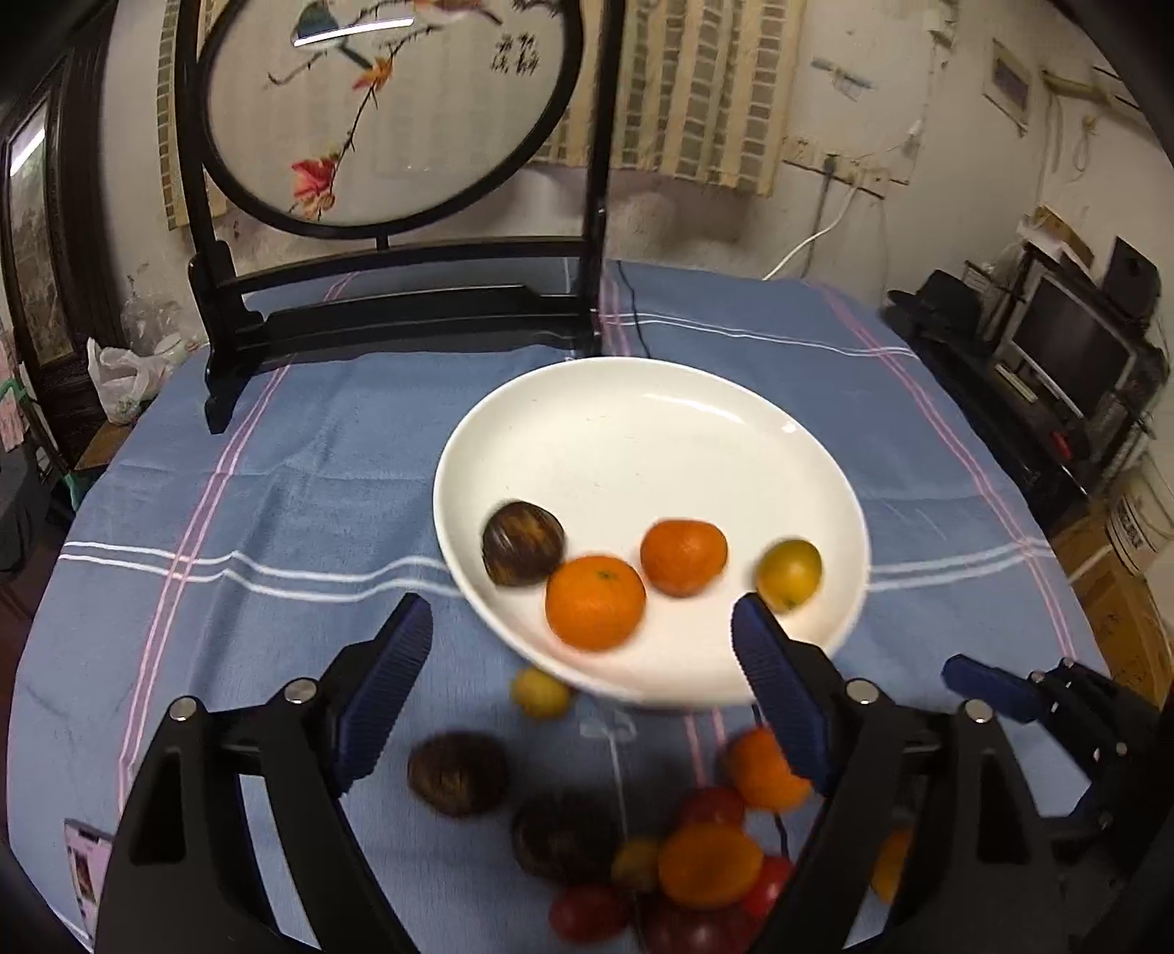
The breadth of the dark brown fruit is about 4.1cm.
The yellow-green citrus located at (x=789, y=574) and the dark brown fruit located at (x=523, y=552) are 13.3cm apart.
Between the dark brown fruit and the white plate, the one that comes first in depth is the dark brown fruit.
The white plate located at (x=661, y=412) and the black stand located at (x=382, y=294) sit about 25.2cm from each other.
